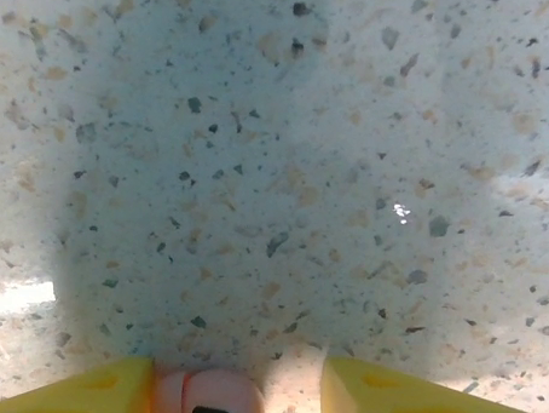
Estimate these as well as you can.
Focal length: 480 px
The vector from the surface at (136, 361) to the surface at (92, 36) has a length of 57 mm.
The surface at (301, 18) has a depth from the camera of 70 mm.
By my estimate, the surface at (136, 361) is 85 mm from the camera.
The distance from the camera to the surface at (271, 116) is 75 mm.
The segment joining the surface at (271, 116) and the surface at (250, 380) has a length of 51 mm.
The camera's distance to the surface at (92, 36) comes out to 67 mm.
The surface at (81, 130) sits 72 mm from the camera.
